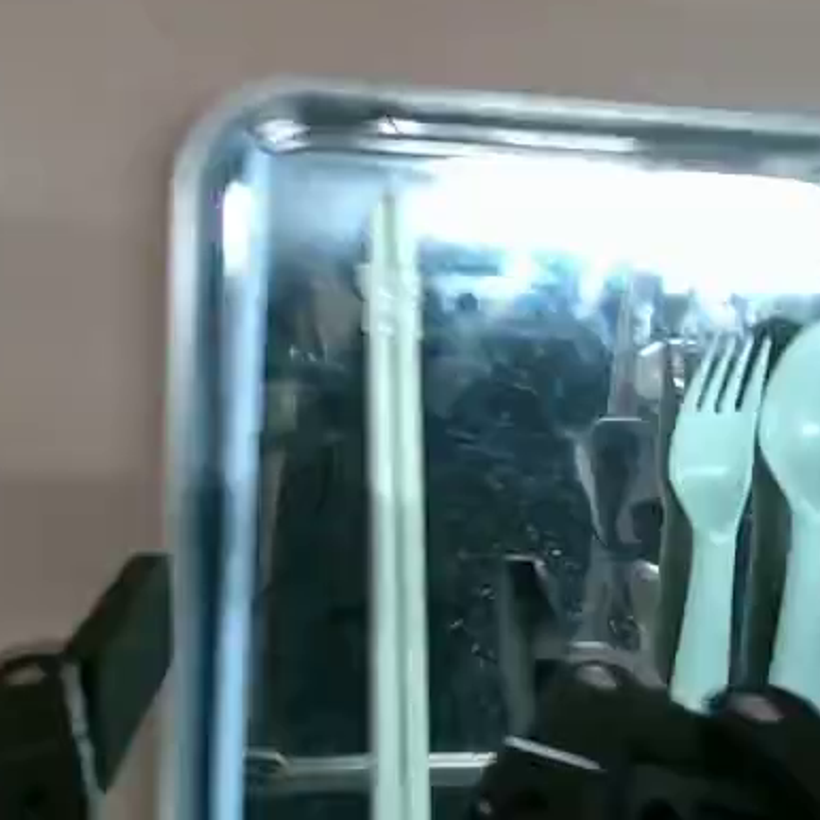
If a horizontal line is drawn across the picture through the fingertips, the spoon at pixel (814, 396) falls above it.
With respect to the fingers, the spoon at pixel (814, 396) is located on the right.
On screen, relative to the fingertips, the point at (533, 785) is lower.
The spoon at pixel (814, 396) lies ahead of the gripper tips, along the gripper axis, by 9 cm.
